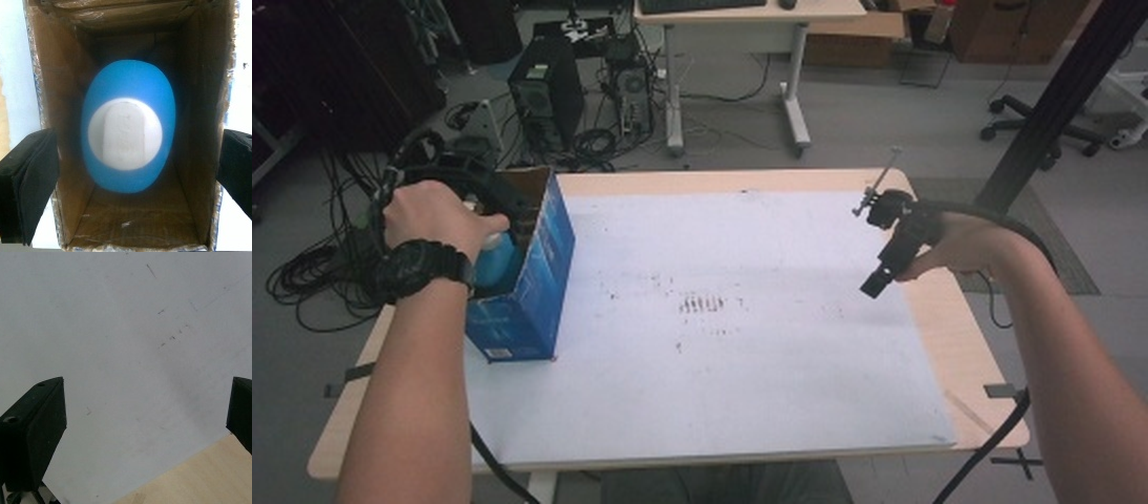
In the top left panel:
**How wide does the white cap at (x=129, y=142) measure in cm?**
3.1 cm

